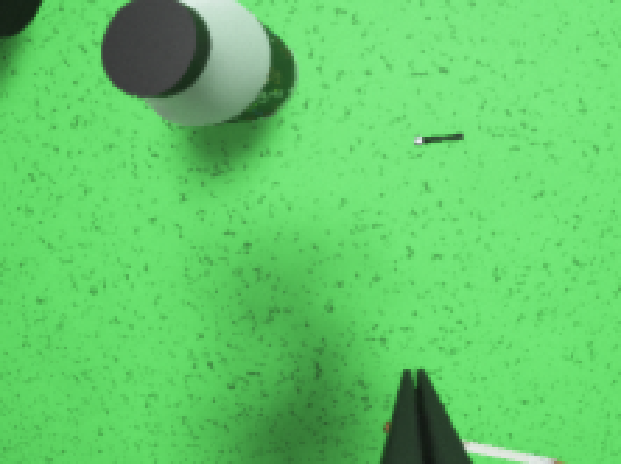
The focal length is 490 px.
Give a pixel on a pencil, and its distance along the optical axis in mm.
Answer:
[507, 454], 289 mm

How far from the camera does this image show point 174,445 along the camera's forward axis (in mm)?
323

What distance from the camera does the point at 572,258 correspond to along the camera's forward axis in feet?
0.850

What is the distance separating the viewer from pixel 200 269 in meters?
0.286

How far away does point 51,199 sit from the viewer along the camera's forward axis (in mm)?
287

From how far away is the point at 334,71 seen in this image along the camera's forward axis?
0.824ft

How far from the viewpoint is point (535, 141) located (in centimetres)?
24.7

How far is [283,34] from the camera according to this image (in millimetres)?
249

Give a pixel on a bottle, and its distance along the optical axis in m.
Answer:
(177, 51), 0.126 m

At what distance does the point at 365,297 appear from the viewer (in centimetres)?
27.9
